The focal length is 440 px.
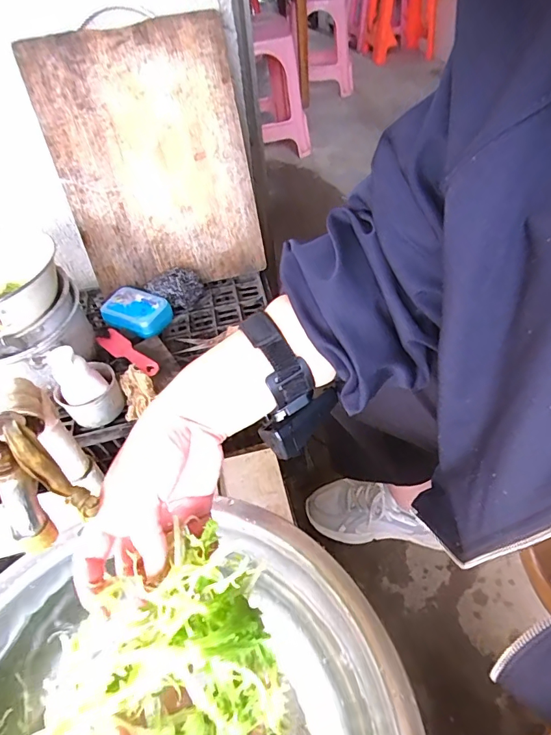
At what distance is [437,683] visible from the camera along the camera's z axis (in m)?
0.609

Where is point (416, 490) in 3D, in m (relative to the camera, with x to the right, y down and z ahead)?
(0.200, 0.174, 0.625)

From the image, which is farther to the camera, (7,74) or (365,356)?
(7,74)

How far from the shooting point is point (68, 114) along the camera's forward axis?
66.3 centimetres

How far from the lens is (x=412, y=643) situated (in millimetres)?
642

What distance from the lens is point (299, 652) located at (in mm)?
399

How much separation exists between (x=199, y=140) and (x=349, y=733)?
77.2cm

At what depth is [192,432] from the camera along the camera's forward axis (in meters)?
0.310

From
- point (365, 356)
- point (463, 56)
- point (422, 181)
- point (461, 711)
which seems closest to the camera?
point (463, 56)

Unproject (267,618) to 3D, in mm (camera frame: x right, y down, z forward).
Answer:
(-7, 232, 414)

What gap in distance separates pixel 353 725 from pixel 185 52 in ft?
2.743

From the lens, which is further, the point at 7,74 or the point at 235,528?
the point at 7,74

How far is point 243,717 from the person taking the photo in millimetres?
248

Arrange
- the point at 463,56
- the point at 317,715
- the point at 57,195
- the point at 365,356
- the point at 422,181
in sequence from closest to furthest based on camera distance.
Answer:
1. the point at 463,56
2. the point at 422,181
3. the point at 365,356
4. the point at 317,715
5. the point at 57,195

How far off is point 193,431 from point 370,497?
475 mm

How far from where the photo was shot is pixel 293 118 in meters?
1.891

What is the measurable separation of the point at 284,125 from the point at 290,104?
86mm

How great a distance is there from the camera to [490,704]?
0.590m

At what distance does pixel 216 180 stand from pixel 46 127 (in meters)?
0.267

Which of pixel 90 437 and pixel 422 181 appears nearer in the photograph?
pixel 422 181

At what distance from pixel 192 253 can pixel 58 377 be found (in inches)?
13.25

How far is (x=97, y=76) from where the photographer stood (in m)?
0.651

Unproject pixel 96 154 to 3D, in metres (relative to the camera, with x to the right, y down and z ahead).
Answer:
(-0.289, -0.345, 0.704)
